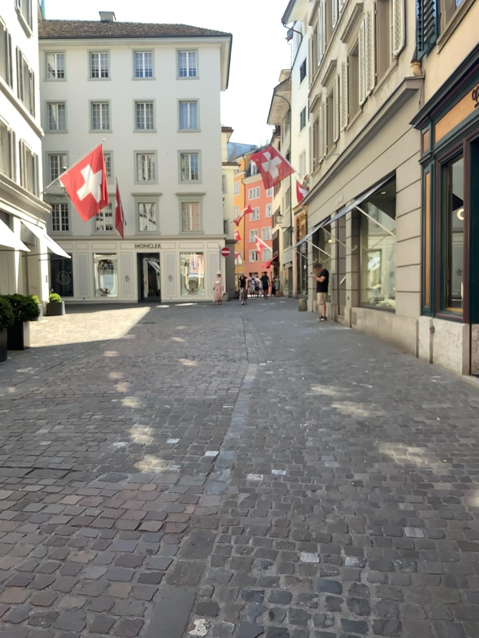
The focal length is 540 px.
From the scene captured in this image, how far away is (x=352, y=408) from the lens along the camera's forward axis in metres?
4.90

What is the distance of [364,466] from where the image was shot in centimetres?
350

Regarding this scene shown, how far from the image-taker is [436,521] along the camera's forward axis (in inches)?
107

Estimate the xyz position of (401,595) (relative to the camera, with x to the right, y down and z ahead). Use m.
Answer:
(0.63, 1.10, 2.11)

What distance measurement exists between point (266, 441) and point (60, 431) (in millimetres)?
1675

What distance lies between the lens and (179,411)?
4.87m

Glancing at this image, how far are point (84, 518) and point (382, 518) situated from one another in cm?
153

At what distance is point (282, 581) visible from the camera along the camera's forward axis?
222 centimetres

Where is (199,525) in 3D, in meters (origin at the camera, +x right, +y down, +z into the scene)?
(-0.20, 1.04, 2.68)

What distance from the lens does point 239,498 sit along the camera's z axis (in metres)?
3.00

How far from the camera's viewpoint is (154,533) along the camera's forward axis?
2.60 meters

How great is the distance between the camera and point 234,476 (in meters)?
3.34

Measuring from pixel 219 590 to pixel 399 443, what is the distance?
2.17 metres

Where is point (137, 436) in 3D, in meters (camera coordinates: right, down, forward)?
(-0.80, 0.92, 4.14)

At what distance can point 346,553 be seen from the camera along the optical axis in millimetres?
2418

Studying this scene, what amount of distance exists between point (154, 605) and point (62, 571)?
19.7 inches
